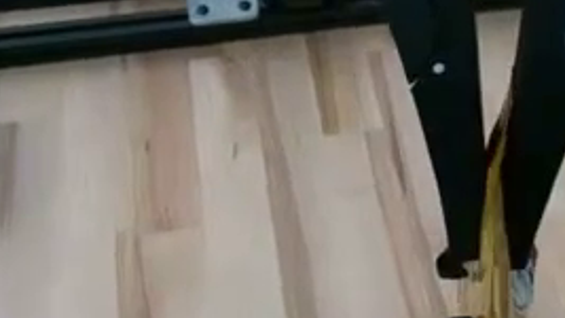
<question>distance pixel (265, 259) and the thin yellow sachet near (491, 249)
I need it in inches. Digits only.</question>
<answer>13.8</answer>
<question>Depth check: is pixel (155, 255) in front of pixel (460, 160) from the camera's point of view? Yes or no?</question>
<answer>No</answer>
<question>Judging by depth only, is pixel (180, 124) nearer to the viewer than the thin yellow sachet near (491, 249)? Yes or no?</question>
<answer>No</answer>
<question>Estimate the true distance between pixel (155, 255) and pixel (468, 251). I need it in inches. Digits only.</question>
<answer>14.4</answer>
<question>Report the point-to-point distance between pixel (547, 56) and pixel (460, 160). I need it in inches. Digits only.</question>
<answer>0.9</answer>
